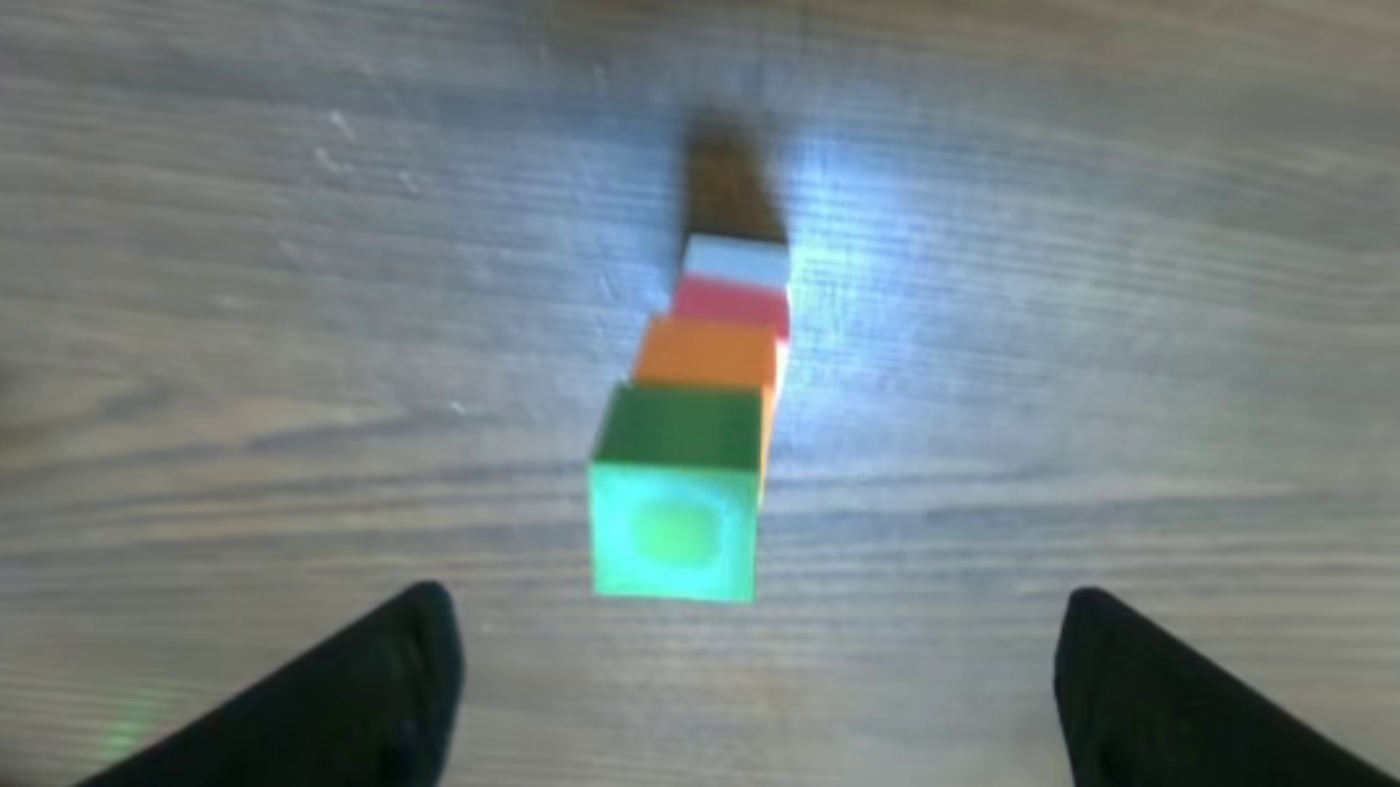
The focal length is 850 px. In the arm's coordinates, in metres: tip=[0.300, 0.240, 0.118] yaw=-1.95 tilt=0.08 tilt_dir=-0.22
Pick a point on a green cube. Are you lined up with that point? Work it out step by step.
Green cube: pixel (676, 453)
Going straight down, the gripper lands at: (767, 437)
Gap right in the picture ≈ -0.015 m
Gap up in the picture ≈ -0.001 m
Picture right, in the arm's axes = (cos(yaw), sin(yaw)) = (cos(-1.95), sin(-1.95)) = (-0.370, -0.929)
Picture up, in the arm's axes = (-sin(yaw), cos(yaw)) = (0.929, -0.370)
Move = gap right * picture right + gap up * picture up = -0.015 * (-0.370, -0.929) + (-0.001) * (0.929, -0.370) = (0.005, 0.014) m
Goal = tip + move = (0.300, 0.240) + (0.005, 0.014) = (0.305, 0.254) m
Length of the move = sqrt(0.005^2 + 0.014^2) = 0.015 m
Lined up (within 0.02 m)? 0.015 < 0.02, so yes
